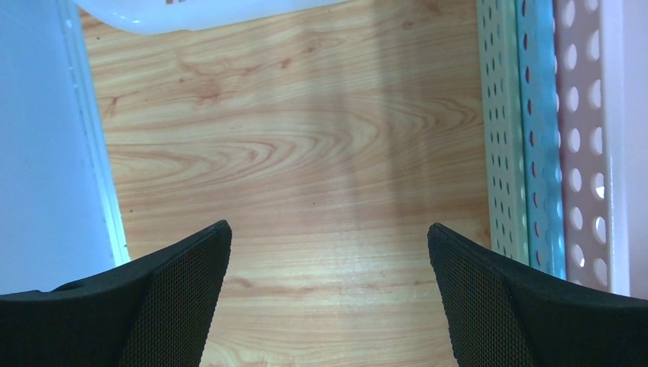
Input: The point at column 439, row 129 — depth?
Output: 24.7 cm
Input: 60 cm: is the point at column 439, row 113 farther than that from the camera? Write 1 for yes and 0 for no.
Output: 0
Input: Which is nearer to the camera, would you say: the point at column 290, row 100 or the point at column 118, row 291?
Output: The point at column 118, row 291
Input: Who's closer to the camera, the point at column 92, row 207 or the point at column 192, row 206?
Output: The point at column 192, row 206
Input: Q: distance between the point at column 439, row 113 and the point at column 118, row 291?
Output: 22.9 cm
